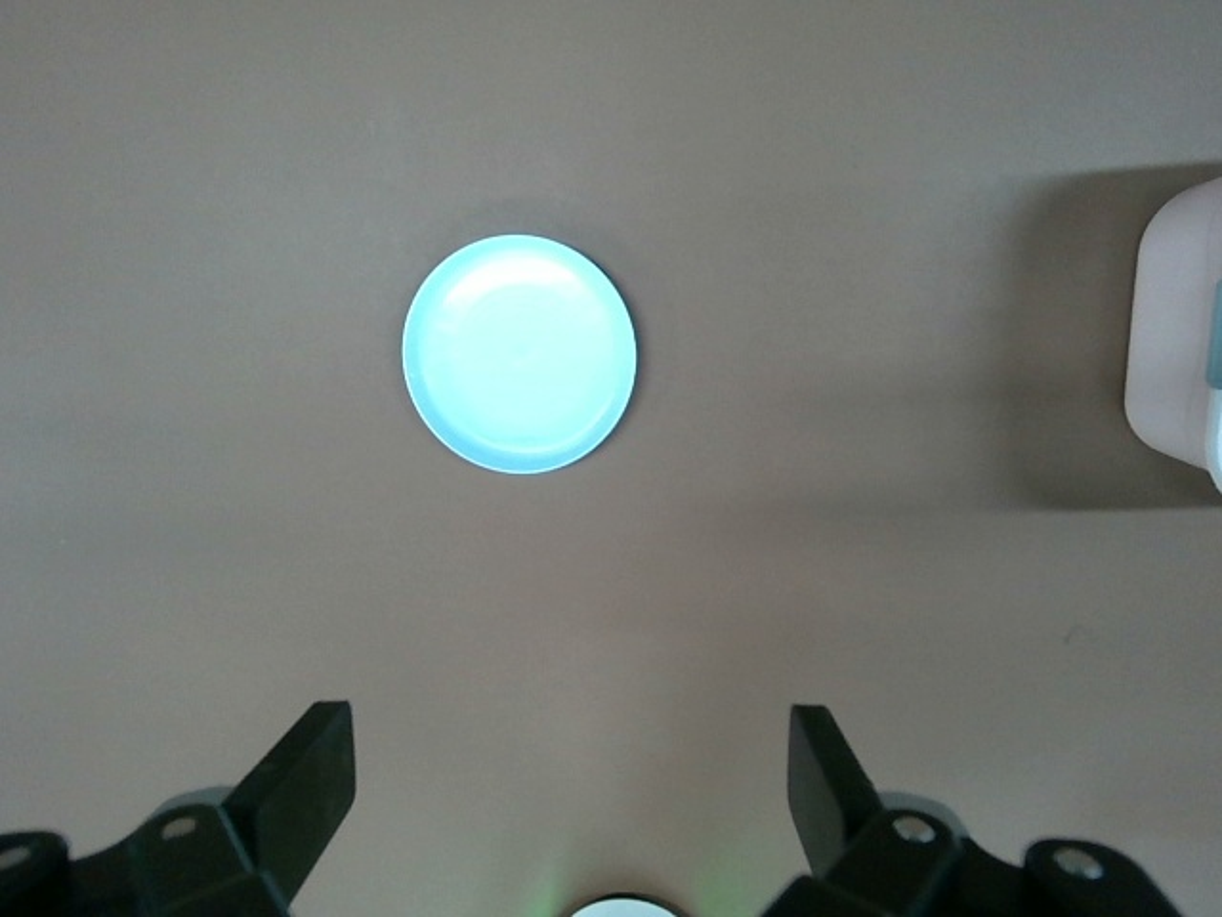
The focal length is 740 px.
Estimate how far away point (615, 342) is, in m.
0.579
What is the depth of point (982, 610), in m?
0.615
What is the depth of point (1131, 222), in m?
0.543
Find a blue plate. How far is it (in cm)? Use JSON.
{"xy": [520, 342], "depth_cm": 58.9}
